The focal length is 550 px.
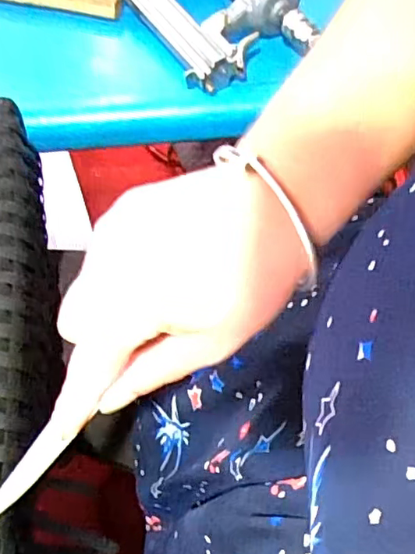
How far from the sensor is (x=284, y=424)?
0.868 feet

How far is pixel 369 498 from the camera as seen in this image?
147 millimetres

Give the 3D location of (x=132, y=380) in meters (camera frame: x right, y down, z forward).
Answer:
(-0.033, 0.047, 0.245)

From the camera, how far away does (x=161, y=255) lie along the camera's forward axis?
0.247 m

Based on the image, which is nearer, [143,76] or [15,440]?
[15,440]

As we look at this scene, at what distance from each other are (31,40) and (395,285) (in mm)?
587

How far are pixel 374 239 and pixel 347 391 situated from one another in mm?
58

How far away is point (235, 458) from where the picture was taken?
27.7cm

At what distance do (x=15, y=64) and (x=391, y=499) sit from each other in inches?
25.95

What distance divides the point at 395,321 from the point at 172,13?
1.617 ft

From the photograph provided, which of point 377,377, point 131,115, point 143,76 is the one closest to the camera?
point 377,377

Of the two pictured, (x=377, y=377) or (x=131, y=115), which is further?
(x=131, y=115)

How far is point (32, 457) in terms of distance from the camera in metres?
0.259

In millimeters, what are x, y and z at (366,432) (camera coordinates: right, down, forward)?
(48, 47, 159)

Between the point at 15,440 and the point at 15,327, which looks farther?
the point at 15,327

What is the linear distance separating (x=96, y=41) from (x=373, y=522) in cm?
59.1

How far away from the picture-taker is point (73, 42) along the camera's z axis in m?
0.634

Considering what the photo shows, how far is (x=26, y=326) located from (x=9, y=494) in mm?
101

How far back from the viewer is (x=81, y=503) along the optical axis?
315 mm

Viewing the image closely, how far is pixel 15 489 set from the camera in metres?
0.259

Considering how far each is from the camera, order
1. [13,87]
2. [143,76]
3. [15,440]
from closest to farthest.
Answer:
[15,440]
[143,76]
[13,87]

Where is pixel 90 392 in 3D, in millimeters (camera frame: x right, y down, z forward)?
(-52, 53, 247)

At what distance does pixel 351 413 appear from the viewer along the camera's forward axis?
16.5cm
